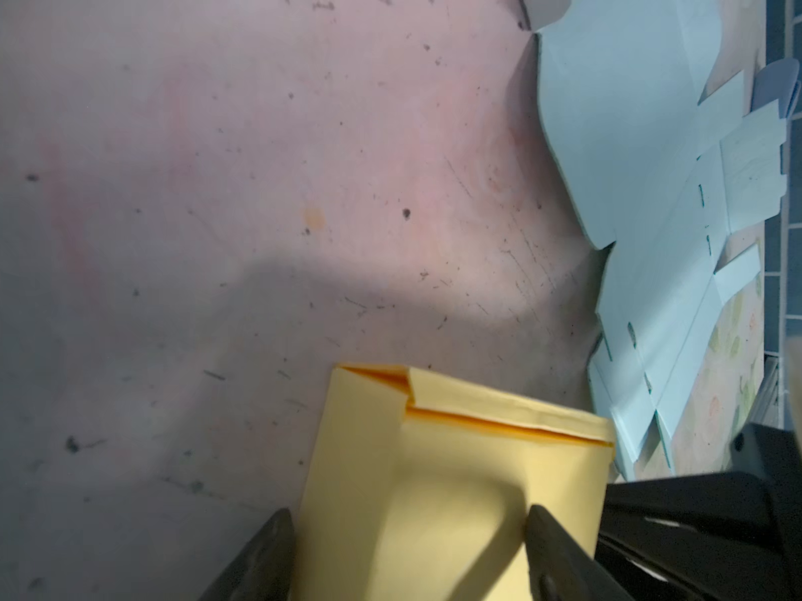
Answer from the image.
[request] In the robot's wrist image, does the tool tip move up or down to aim at the yellow box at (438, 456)?
[reply] up
